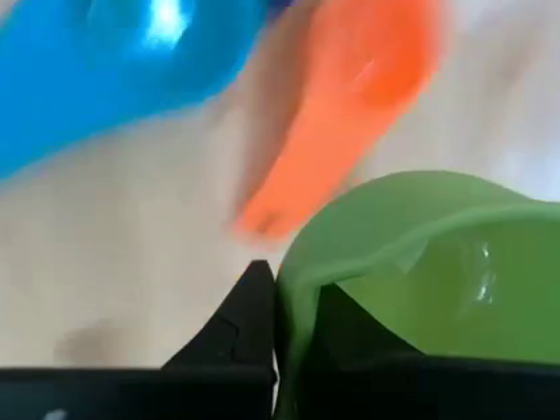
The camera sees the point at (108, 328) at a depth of 19.1 cm.
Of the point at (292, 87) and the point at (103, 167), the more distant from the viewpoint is the point at (292, 87).
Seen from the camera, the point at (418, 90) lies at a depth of 23.8 cm.
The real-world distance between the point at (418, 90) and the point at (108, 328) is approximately 19.7 cm.
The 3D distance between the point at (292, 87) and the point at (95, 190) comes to 10.0 cm.
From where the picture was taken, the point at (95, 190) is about 17.0 cm away.
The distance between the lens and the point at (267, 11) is 18.3 cm.
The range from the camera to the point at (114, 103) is 16.1 cm.
